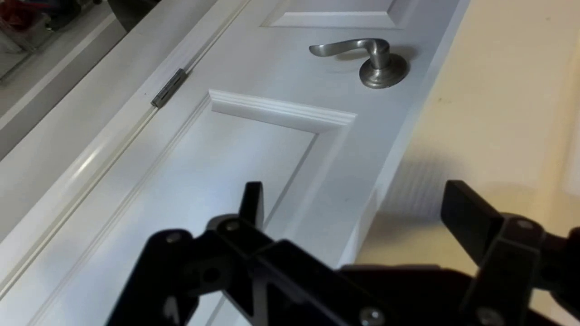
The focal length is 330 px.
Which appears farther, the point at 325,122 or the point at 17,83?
the point at 17,83

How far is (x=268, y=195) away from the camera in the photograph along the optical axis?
442 millimetres

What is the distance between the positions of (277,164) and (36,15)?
3.237 meters

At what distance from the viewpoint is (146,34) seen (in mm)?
843

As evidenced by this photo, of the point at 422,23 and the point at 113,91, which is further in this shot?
the point at 113,91

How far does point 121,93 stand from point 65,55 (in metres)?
2.204

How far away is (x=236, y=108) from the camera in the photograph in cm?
58.2

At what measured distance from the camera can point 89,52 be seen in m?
2.301

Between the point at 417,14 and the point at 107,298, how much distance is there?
24.23 inches

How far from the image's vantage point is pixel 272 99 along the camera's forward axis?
547mm

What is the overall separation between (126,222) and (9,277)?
20.3 cm

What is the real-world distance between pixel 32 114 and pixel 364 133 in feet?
7.452

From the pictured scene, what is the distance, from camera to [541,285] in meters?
0.115

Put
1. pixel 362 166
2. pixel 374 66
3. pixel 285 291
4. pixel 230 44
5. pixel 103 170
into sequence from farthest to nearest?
pixel 230 44 → pixel 103 170 → pixel 374 66 → pixel 362 166 → pixel 285 291

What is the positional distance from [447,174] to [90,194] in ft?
1.882

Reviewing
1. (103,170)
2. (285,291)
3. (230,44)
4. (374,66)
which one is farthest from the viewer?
(230,44)

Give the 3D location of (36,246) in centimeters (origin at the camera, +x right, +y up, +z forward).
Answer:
(-40.9, -13.4, 53.2)

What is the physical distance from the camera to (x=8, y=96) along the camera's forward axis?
2265 mm

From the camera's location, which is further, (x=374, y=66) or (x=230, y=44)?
(x=230, y=44)

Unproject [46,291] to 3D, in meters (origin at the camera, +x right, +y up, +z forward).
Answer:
(-0.350, -0.183, 0.475)

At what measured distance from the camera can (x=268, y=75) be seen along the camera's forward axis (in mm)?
590

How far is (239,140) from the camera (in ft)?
1.724

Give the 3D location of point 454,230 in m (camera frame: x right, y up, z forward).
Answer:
(0.073, -0.030, 0.149)
